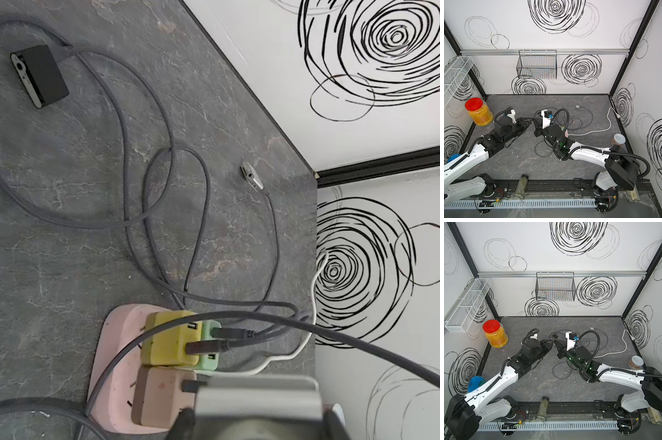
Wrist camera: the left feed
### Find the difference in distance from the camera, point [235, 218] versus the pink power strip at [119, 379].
about 228 millimetres

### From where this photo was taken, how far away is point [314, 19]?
about 548 millimetres

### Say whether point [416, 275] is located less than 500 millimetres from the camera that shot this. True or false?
false

